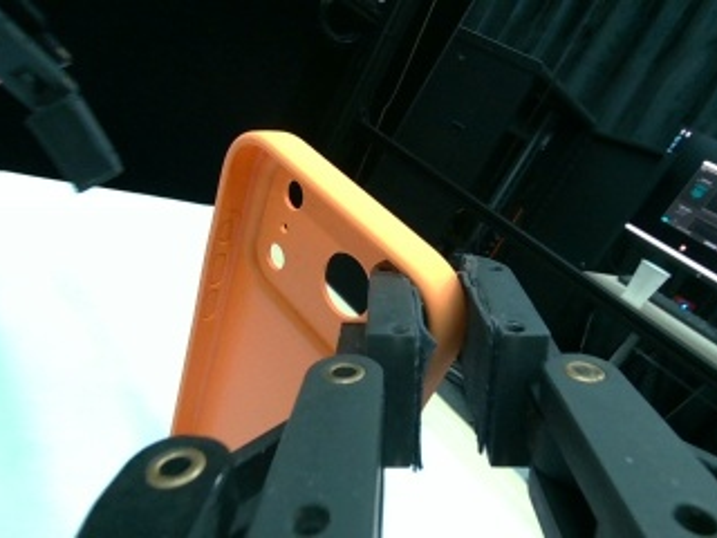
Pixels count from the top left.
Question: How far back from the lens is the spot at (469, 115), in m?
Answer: Around 1.546 m.

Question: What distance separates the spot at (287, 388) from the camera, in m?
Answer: The spot at (287, 388) sits about 0.142 m away.

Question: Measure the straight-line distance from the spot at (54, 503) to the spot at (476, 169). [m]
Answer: I'd say 1.472 m.

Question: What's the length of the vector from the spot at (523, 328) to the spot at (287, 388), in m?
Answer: 0.086 m

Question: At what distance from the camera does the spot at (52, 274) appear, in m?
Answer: The camera is 0.404 m from the spot at (52, 274).

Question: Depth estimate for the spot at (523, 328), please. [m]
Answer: Roughly 0.075 m.

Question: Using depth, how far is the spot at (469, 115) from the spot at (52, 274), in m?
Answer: 1.385 m or so.

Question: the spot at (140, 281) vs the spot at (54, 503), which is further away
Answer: Farther: the spot at (140, 281)

